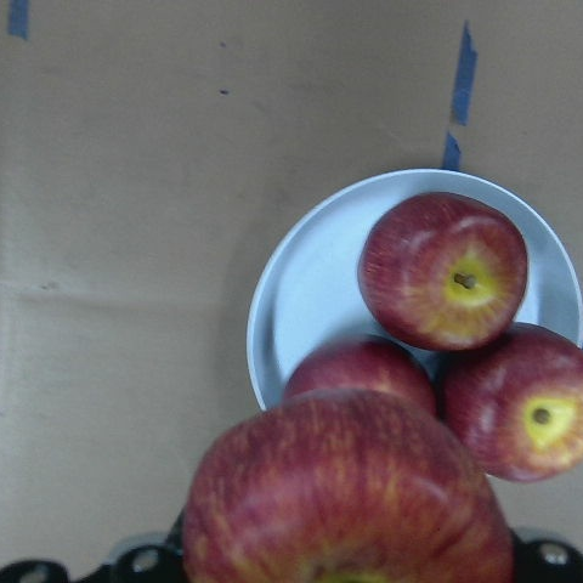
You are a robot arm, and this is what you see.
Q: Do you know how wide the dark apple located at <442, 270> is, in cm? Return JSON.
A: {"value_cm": 7.4}
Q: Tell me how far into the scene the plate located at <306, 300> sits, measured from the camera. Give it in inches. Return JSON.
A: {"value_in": 12.2}
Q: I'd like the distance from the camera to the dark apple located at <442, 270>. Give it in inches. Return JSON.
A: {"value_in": 9.7}
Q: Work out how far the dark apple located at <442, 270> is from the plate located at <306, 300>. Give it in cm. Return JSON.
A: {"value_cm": 8.6}
